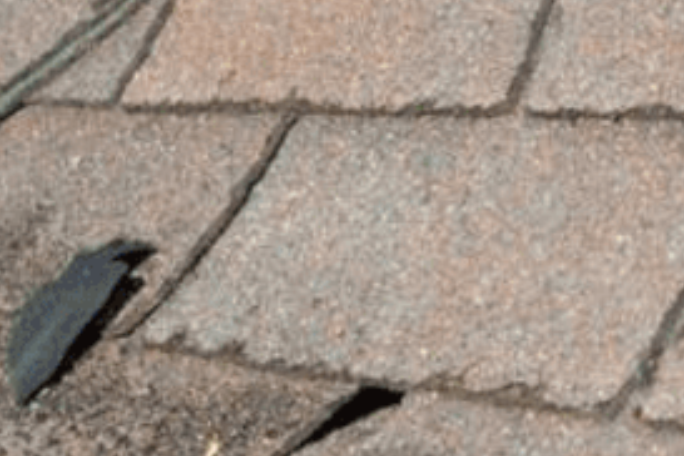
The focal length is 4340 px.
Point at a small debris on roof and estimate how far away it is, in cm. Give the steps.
Location: (66, 314)
Opposite edges: (11, 382), (129, 239)
Apparent size = sqrt((129 - 11)^2 + (382 - 239)^2) = 185 px
Real size ≈ 7.9 cm
Distance = focal length * real size / apparent size = 4340 * 7.9 / 185 = 185.3 cm
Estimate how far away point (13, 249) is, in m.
1.939
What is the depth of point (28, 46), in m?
2.060
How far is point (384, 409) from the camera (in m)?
1.720
